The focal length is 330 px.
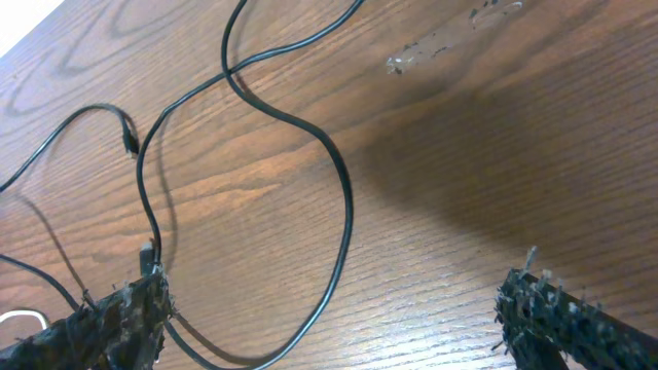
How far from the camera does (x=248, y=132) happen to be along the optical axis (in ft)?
0.835

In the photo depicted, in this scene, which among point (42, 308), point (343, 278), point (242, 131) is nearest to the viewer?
point (343, 278)

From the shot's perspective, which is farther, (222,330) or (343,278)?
(222,330)

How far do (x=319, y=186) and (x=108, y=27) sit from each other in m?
0.324

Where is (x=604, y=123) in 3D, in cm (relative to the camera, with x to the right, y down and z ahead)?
(13.6, -2.9, 16.2)

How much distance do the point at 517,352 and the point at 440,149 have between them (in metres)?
0.125

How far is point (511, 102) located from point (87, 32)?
0.442 meters

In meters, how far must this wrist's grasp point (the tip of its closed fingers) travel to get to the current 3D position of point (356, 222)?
0.114

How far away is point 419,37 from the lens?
0.209 metres

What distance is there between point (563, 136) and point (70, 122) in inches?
17.65

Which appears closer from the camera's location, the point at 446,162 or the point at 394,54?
the point at 446,162

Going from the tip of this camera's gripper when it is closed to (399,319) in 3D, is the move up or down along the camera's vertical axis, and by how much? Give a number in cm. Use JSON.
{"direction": "down", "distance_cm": 4.1}

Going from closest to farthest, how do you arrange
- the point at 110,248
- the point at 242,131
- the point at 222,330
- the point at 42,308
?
the point at 222,330 < the point at 242,131 < the point at 110,248 < the point at 42,308

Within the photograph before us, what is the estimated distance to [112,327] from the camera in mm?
71

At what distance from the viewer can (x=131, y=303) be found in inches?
3.05

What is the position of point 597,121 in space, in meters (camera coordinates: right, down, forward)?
(0.134, -0.030, 0.163)

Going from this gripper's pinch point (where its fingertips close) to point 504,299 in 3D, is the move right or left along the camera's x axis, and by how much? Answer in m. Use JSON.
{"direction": "right", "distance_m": 0.051}

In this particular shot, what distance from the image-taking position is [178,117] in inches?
11.45

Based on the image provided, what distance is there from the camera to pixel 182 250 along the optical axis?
26.2cm

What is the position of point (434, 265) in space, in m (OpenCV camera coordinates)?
(0.060, 0.045, 0.183)

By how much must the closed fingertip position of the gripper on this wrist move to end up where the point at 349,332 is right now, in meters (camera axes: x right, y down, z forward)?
(0.014, 0.053, 0.102)

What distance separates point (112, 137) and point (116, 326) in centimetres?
31.2

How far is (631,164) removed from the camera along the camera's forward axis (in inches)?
6.10

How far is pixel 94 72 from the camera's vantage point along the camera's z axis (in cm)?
35.9

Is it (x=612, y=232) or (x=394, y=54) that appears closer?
(x=612, y=232)

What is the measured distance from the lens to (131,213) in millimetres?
296

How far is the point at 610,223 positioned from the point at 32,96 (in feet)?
1.873
